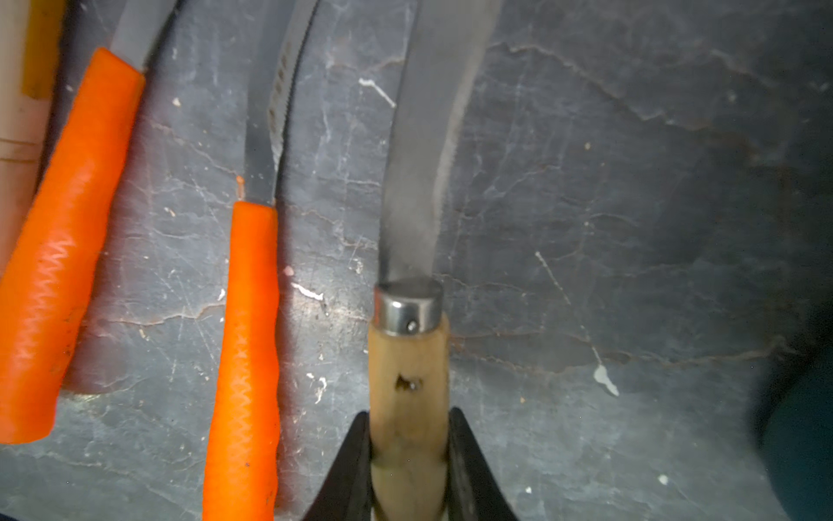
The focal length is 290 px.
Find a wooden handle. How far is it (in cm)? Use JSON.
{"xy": [406, 361], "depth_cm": 6.5}
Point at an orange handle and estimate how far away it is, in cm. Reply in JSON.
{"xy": [244, 435], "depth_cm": 11.1}
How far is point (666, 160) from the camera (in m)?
0.10
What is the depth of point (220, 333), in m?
0.12
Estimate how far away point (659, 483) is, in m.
0.13
